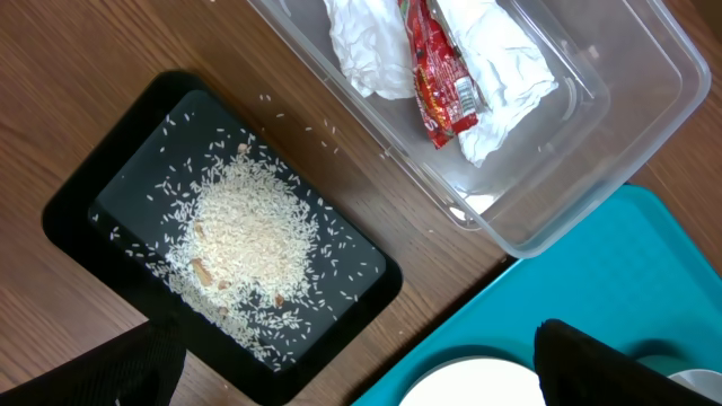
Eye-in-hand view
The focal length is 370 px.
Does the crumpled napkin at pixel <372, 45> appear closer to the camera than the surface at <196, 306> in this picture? yes
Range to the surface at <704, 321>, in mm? 394
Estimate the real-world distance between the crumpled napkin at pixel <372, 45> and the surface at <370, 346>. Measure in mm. 291
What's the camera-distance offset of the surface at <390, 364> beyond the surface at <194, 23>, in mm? 61
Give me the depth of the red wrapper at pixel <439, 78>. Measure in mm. 311
